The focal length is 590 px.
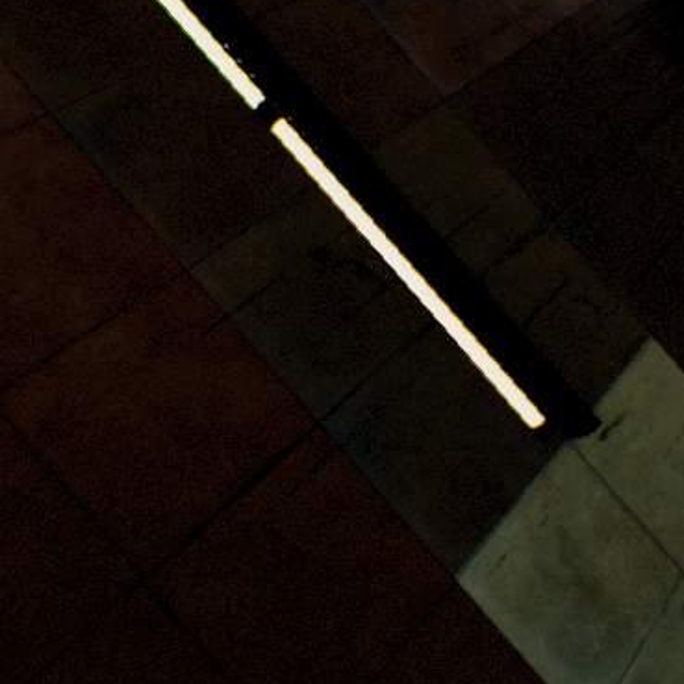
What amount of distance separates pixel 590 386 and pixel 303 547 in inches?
112

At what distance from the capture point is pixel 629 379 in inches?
207

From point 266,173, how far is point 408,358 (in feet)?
6.23

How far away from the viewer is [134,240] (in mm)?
4413

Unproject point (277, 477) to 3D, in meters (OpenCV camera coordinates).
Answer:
(-0.44, 0.94, 4.20)

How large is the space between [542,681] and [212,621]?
7.96 feet

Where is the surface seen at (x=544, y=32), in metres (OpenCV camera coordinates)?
(2.21, -3.38, 6.26)

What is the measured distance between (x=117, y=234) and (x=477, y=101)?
3595 mm

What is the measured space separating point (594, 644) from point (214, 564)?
294 cm

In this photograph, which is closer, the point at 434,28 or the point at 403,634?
the point at 403,634

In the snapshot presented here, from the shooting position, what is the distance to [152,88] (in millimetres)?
4801

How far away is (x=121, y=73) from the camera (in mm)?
4762

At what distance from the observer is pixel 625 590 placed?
4658 millimetres

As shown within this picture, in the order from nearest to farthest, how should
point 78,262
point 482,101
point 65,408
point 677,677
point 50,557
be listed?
point 50,557 → point 65,408 → point 78,262 → point 677,677 → point 482,101

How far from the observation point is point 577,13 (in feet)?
21.3

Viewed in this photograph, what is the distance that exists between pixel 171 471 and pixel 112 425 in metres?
0.49

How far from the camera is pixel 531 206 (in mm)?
5516

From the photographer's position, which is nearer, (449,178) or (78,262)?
(78,262)

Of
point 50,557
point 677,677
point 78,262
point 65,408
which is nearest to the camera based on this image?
point 50,557

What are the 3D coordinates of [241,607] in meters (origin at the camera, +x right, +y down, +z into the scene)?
(-0.63, 1.71, 3.92)

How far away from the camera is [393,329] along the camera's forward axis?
15.6 ft

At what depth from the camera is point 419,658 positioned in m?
4.11

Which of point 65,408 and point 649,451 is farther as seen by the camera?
point 649,451
